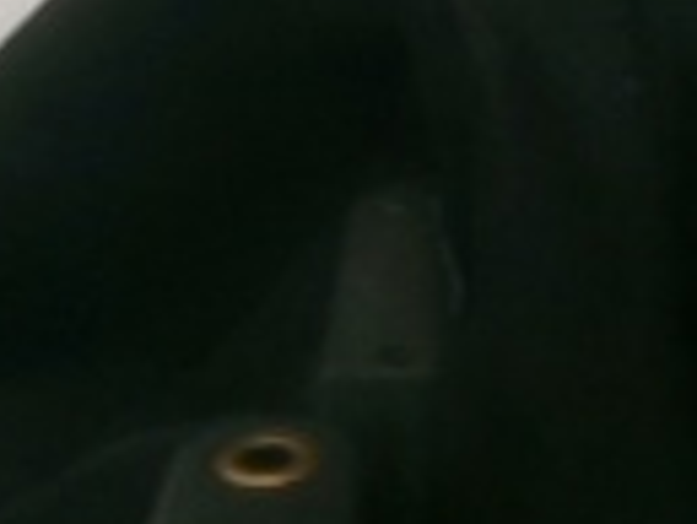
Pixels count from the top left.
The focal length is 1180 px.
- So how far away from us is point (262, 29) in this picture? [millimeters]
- 178 millimeters
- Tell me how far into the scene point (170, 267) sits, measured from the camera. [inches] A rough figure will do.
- 7 inches
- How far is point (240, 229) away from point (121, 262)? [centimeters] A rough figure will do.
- 2 centimeters
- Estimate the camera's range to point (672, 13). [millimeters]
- 87 millimeters
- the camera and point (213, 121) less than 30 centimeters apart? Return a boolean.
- true
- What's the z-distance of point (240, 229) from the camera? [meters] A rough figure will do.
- 0.18 meters
